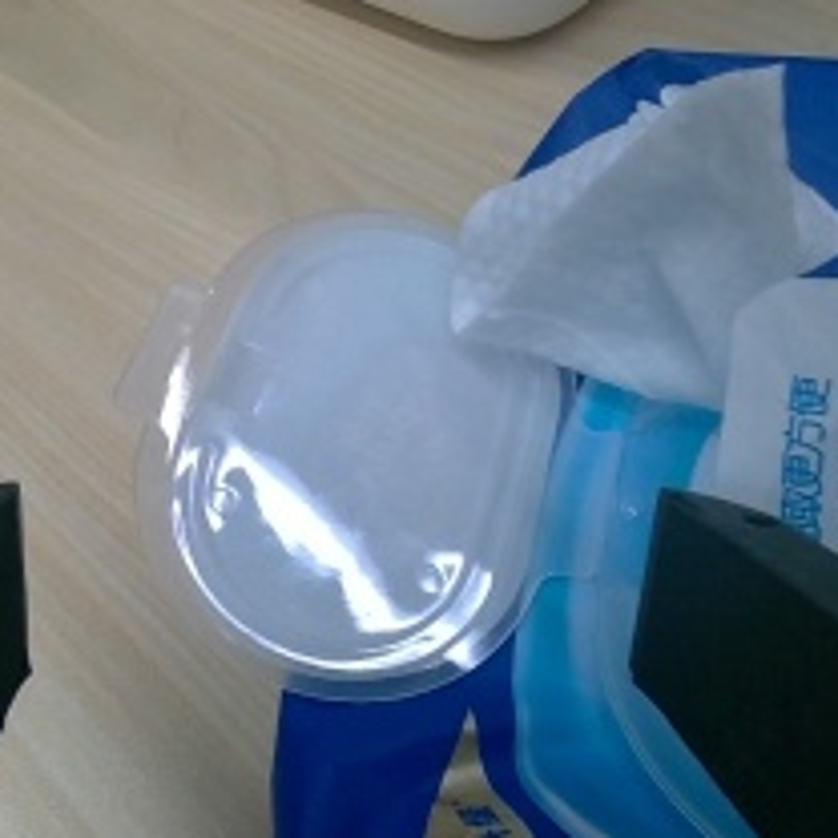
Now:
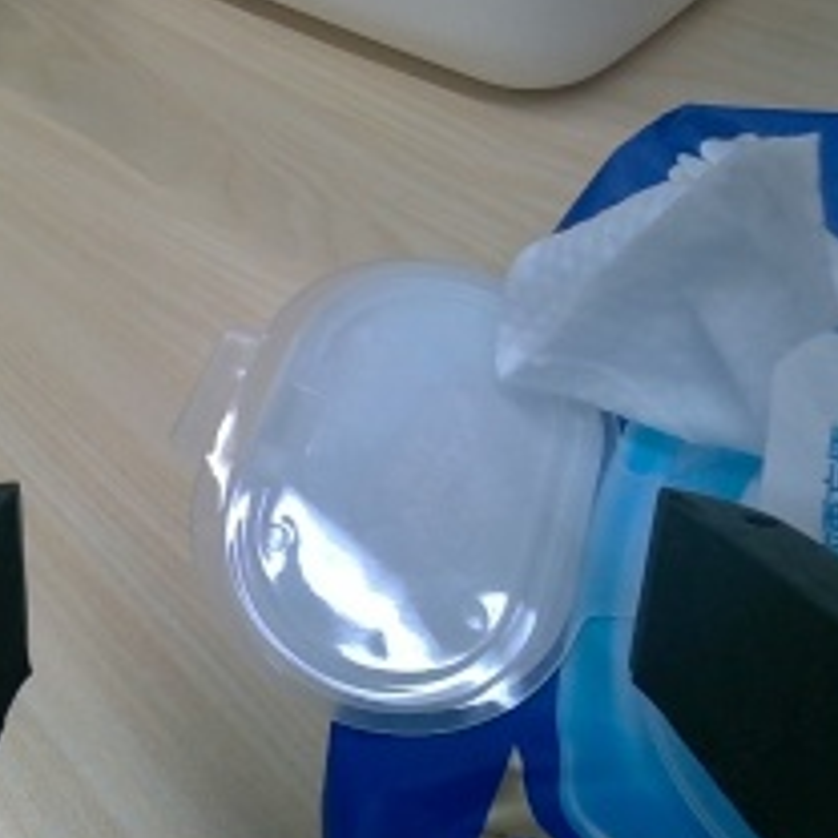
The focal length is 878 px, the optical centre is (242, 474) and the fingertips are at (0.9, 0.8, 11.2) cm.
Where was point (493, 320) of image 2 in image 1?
[448, 272]
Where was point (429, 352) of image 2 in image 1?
[382, 306]
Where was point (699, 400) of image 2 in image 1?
[657, 354]
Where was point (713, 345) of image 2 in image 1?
[673, 296]
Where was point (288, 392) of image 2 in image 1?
[235, 349]
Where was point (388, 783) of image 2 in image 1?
[341, 752]
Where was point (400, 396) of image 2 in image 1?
[353, 353]
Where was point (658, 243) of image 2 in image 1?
[617, 188]
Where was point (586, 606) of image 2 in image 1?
[543, 566]
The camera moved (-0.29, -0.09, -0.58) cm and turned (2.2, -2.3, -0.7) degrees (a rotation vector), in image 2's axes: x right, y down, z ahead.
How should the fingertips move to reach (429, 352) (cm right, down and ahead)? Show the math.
Same point in image 1: (382, 306)
Lens distortion: small
With the camera's turn undone = (382, 306) rotated by (-2.2, 2.3, 0.7) degrees = (419, 342)
Parallax in x = 419 − 429 = -10 px
Pixels from centre = 419 − 242 = 177 px
Depth = (focal length × move right − pixels from centre × move ahead) ÷ parallax = (878 × (-0.29) − 177 × (-0.58)) ÷ (-10) = (-254.62 − (-102.66)) ÷ (-10) = -151.96 ÷ (-10) = 15.2 cm
Right of the camera = (x − centre x) × depth ÷ focal length = (429 − 242) × 15.2 ÷ 878 = 3.2 cm
Down from the camera = (y − centre y) × depth ÷ focal length = (352 − 474) × 15.2 ÷ 878 = -2.1 cm
Offset = (right, down, depth) − fingertips = (3.2, -2.1, 15.2) − (0.9, 0.8, 11.2) = (2.3, -2.9, 4.0) cm
Is that point where the fingertips would close? no
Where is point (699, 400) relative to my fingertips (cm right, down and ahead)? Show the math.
Same point in image 1: (657, 354)
Lens distortion: small
With the camera's turn undone = (657, 354) rotated by (-2.2, 2.3, 0.7) degrees = (700, 391)
Parallax in y = 391 − 400 = -9 px, too small to triangulate
Estimated depth ≈ 13.6 cm
Right of the camera = (x − centre x) × depth ÷ focal length = (699 − 242) × 13.6 ÷ 878 = 7.1 cm
Down from the camera = (y − centre y) × depth ÷ focal length = (400 − 474) × 13.6 ÷ 878 = -1.1 cm
Offset = (right, down, depth) − fingertips = (7.1, -1.1, 13.6) − (0.9, 0.8, 11.2) = (6.2, -1.9, 2.4) cm
Is that point where the fingertips would close? no
